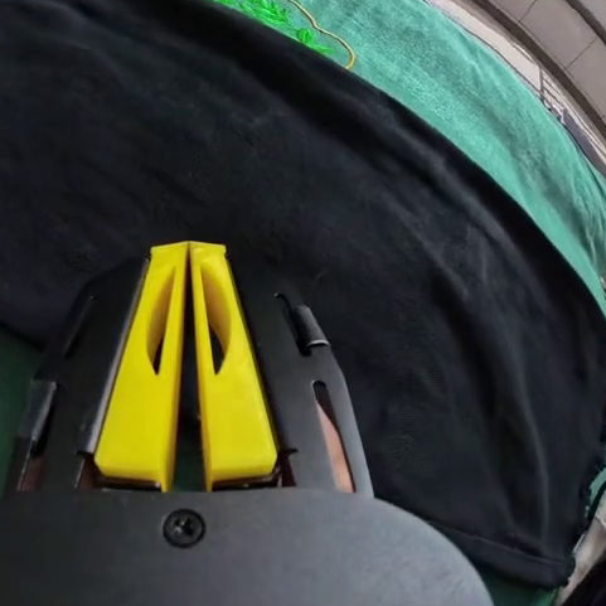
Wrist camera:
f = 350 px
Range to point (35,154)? approximately 163 mm
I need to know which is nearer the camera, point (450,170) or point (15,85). point (15,85)
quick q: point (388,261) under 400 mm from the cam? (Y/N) Y
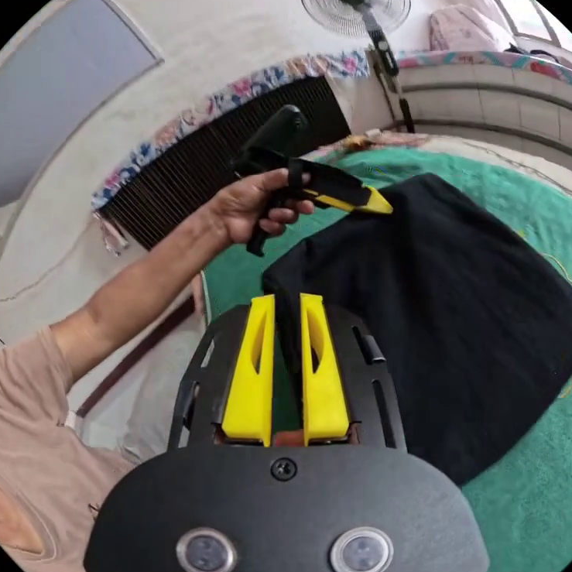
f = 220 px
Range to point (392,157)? approximately 621 mm
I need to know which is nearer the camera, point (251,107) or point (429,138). point (429,138)
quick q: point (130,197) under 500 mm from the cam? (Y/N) N
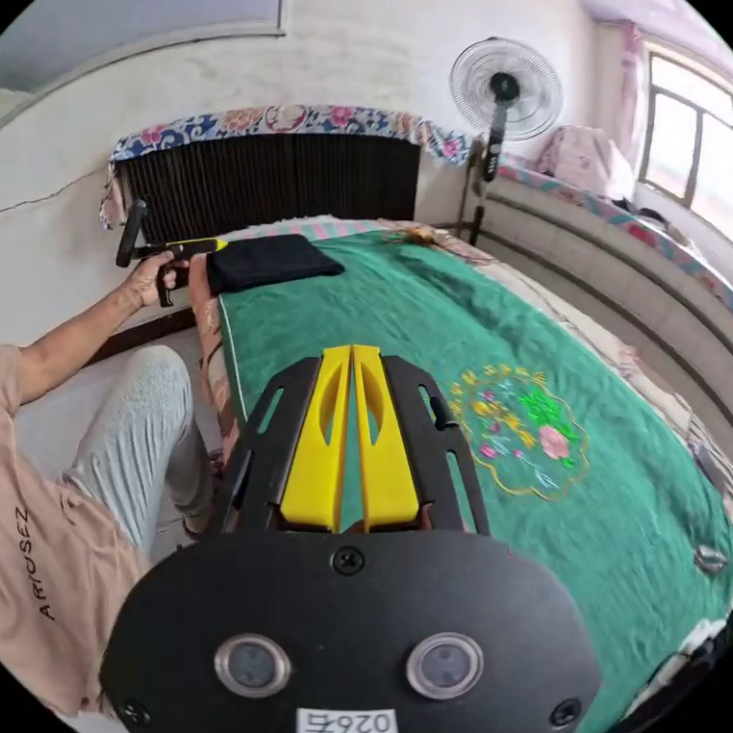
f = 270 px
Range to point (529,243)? approximately 1425 mm
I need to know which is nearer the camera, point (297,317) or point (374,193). point (297,317)
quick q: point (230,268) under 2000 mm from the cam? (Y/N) Y
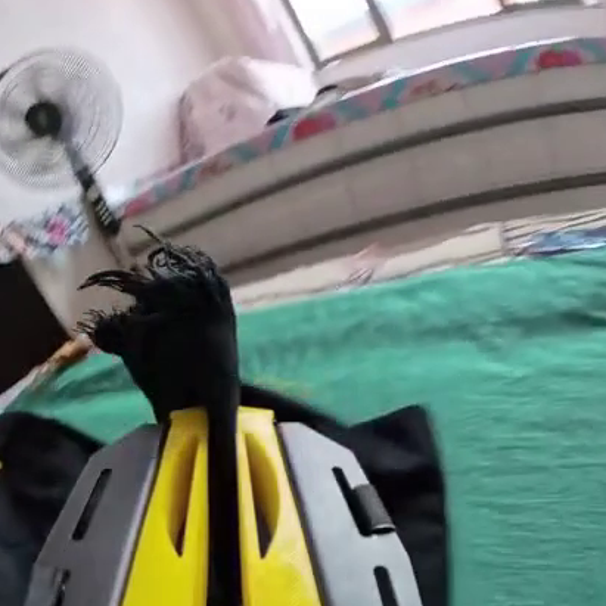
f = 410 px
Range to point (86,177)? approximately 1502 mm
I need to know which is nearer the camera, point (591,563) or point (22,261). point (591,563)
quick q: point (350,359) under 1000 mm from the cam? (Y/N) Y
